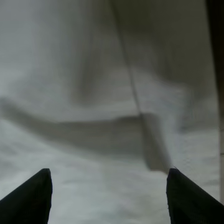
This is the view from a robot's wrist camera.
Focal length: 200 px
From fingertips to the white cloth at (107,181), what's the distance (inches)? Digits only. 2.2
